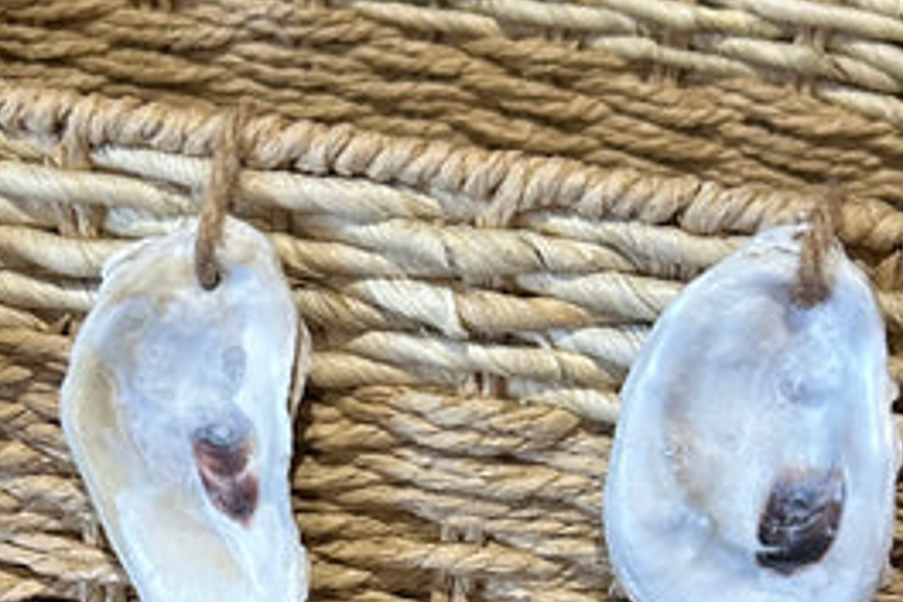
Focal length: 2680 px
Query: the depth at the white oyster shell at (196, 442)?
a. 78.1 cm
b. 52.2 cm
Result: b.
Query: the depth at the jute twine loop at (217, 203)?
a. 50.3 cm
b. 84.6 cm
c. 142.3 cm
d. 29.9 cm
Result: a.
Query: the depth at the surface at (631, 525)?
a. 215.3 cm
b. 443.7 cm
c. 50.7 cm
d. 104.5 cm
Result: c.
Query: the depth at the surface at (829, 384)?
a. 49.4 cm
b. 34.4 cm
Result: a.
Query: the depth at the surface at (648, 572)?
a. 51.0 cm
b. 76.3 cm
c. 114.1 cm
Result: a.
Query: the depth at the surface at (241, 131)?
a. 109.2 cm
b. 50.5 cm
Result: b.
